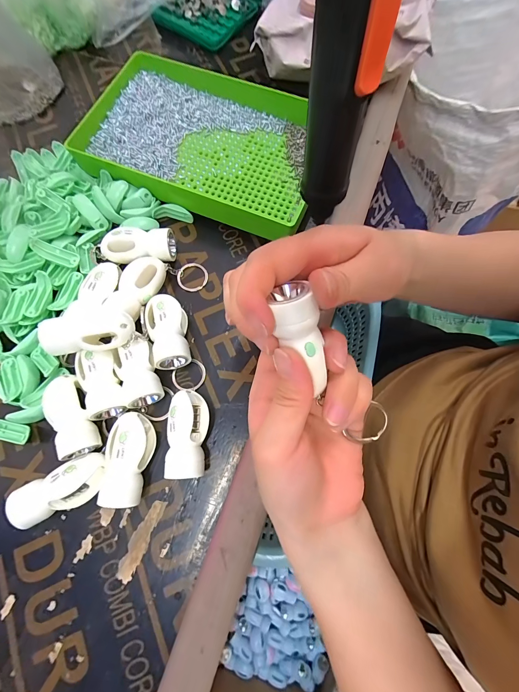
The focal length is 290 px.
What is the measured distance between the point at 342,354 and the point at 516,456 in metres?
0.15

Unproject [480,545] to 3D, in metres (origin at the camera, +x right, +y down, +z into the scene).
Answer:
(0.159, 0.143, 0.210)

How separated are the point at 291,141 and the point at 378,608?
40.0 cm

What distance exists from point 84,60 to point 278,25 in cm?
25.0

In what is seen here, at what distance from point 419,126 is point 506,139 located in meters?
0.12

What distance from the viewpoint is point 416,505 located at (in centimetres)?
27.2

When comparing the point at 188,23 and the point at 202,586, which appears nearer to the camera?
the point at 202,586

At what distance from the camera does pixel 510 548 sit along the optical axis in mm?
187

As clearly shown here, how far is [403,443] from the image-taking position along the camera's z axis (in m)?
0.29

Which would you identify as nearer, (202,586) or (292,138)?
(202,586)

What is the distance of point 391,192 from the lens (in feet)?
1.97

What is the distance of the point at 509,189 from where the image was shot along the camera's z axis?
0.45 meters

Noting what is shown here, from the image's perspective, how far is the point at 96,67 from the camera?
0.37 metres

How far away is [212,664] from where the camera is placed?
0.650 feet

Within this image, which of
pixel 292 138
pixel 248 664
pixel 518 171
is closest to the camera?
pixel 292 138

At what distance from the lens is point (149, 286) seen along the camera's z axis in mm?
263

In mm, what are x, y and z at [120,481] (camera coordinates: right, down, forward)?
(-102, 99, 213)

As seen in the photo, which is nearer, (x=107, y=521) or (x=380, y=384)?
(x=107, y=521)

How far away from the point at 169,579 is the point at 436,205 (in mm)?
594

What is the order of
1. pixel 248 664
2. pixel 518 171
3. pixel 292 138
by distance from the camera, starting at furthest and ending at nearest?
pixel 248 664 → pixel 518 171 → pixel 292 138

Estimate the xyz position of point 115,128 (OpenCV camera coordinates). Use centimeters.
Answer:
(-15.2, -23.0, 30.9)

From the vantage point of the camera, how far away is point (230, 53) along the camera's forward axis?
1.208 feet
